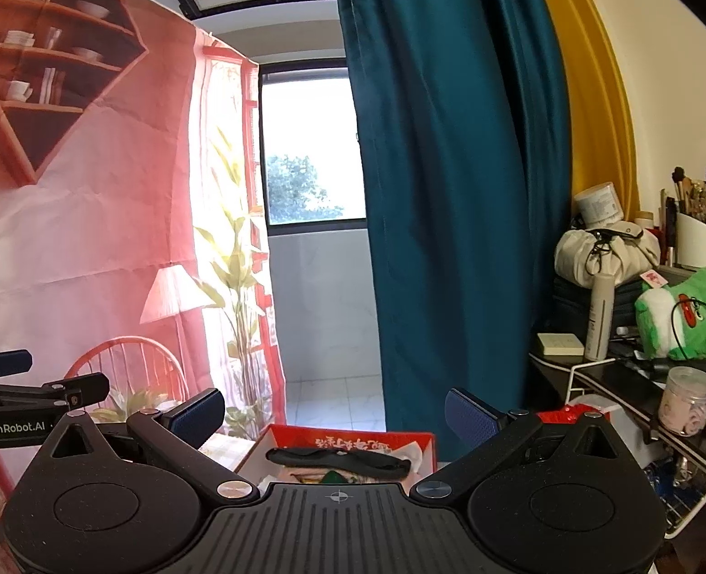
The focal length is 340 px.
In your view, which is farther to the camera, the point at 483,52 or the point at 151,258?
the point at 151,258

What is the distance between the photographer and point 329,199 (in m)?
2.215

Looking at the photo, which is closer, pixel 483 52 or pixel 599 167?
pixel 483 52

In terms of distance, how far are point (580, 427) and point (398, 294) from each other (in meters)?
0.535

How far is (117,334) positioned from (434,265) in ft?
2.100

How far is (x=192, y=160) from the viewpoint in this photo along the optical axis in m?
0.804

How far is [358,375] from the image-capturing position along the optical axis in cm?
226.9

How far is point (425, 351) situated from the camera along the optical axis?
0.601 m

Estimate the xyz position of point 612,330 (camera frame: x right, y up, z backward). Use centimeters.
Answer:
(49.8, -7.1, -50.4)

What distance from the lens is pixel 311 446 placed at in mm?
570

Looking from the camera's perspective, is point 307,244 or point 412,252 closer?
point 412,252

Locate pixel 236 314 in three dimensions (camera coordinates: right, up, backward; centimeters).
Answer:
(-36.4, -8.3, -101.8)

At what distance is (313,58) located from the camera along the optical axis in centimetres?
202.0

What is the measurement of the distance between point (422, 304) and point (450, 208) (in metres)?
0.173

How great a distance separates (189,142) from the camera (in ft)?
2.587

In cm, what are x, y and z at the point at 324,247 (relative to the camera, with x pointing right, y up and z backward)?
(-17.9, 25.3, -215.3)

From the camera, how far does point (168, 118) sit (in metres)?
0.699

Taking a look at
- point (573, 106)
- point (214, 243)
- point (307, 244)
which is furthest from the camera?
point (307, 244)

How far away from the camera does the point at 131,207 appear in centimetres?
61.7

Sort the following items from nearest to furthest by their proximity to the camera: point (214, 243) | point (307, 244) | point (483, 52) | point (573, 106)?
point (483, 52) < point (573, 106) < point (214, 243) < point (307, 244)

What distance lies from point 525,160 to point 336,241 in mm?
1670

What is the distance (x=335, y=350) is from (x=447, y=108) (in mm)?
1920

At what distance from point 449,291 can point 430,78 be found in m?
0.362
